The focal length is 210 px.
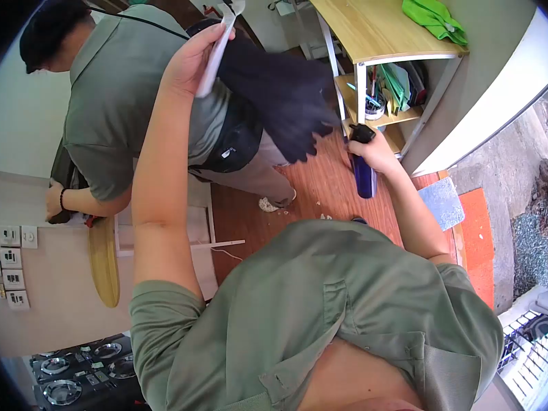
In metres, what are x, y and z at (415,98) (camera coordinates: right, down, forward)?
(0.456, -0.361, 0.510)

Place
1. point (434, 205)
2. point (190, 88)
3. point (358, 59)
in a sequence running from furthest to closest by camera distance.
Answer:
point (434, 205), point (358, 59), point (190, 88)

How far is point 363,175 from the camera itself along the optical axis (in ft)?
1.32

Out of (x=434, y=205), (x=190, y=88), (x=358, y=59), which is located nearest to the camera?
(x=190, y=88)

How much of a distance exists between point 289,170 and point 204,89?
1160 millimetres

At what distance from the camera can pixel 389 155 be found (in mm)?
306

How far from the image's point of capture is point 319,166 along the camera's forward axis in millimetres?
1294

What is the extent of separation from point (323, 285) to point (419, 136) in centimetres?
80.3

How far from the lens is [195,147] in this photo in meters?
0.51

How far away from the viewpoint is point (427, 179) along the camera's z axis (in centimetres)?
101.7

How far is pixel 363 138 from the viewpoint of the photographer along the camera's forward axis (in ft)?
1.02

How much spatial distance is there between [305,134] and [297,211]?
0.89 meters

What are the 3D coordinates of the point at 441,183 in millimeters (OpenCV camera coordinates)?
(823, -115, 794)

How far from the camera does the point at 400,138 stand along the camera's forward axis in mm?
881

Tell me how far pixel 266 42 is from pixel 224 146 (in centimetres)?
140.2

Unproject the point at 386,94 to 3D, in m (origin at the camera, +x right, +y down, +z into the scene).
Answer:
(0.356, -0.365, 0.540)

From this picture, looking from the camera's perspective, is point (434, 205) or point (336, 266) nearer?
point (336, 266)

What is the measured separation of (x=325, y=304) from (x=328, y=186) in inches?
43.90

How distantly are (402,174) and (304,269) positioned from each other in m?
0.23

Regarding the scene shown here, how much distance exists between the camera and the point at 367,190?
0.44 metres

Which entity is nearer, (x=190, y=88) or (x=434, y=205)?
(x=190, y=88)

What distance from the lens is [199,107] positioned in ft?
1.54
